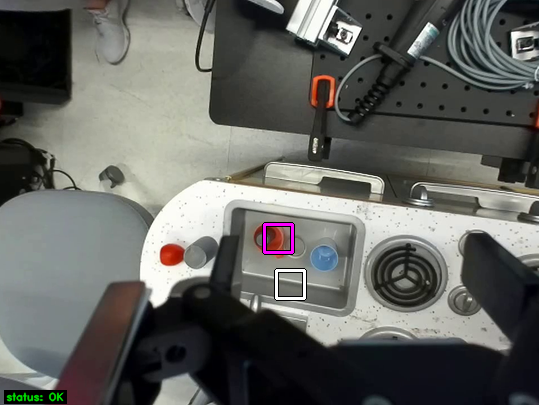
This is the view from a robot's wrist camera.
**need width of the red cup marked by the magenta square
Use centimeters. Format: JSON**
{"value_cm": 5.6}

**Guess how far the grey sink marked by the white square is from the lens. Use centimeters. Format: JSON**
{"value_cm": 79.7}

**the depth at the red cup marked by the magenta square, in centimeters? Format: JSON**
{"value_cm": 74.7}

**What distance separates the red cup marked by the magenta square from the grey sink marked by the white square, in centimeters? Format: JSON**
{"value_cm": 10.8}

